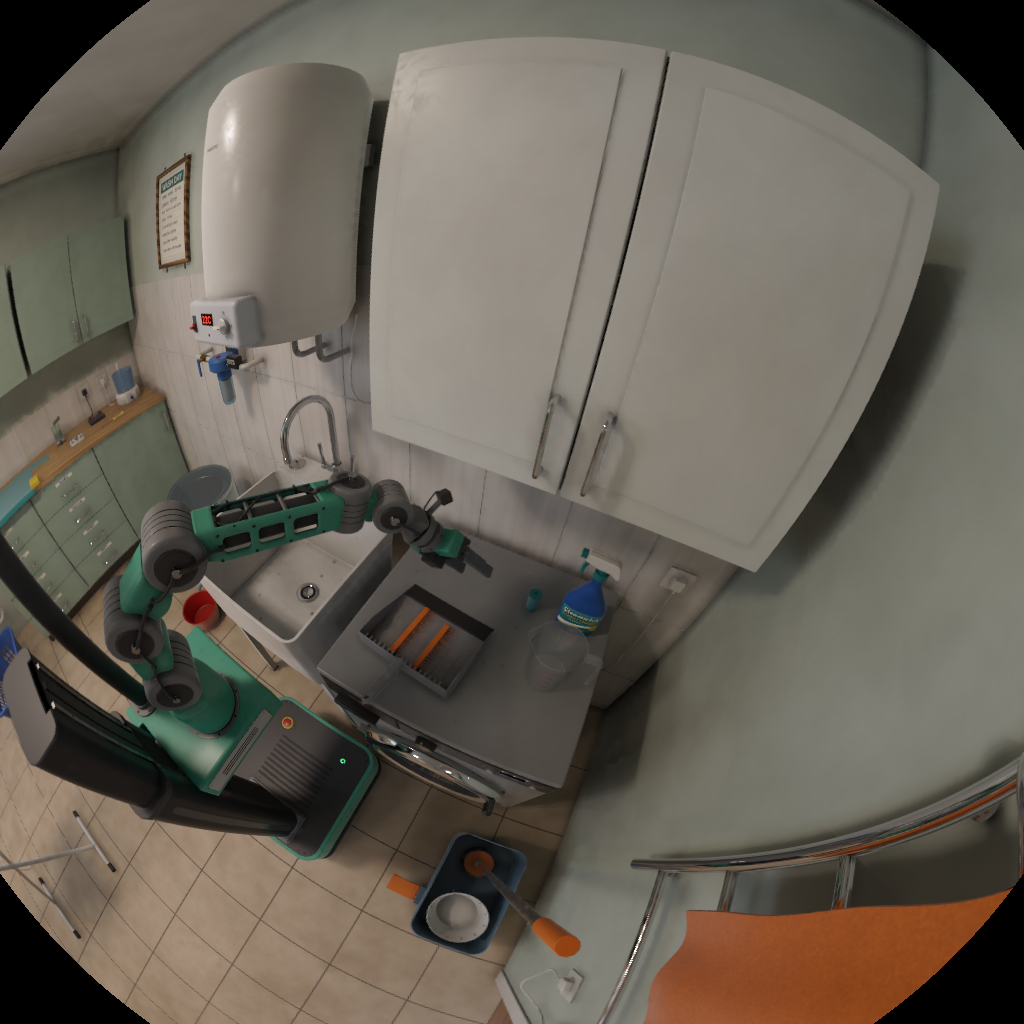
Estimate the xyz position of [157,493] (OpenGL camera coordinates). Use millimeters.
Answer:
(-2286, 119, -1673)

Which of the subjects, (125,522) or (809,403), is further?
(125,522)

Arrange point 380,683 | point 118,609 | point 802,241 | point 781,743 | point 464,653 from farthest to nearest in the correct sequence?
1. point 464,653
2. point 380,683
3. point 781,743
4. point 118,609
5. point 802,241

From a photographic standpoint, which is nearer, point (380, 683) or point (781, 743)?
point (781, 743)

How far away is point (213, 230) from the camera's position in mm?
401

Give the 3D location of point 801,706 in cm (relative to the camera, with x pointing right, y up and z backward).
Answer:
(45.6, -30.6, -41.5)

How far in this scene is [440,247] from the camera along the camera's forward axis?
16.08 inches

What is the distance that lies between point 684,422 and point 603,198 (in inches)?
11.58

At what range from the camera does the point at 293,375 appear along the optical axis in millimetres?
1049

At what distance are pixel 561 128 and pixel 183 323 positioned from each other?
71.68 inches

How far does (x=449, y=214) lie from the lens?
1.232 ft

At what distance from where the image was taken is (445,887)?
89.4cm

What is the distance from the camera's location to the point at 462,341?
0.486 metres

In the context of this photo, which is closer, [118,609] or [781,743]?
[118,609]

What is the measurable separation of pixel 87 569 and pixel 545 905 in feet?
9.502

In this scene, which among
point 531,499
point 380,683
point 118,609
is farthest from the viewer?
point 531,499

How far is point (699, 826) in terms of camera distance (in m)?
0.478

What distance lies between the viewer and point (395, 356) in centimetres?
53.7

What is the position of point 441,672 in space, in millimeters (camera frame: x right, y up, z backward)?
(-158, -360, -786)

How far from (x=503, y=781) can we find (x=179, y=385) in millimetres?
2307

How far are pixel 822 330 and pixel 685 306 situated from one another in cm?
17.3

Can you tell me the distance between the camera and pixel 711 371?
388 mm

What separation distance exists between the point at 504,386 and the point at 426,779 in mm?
1236
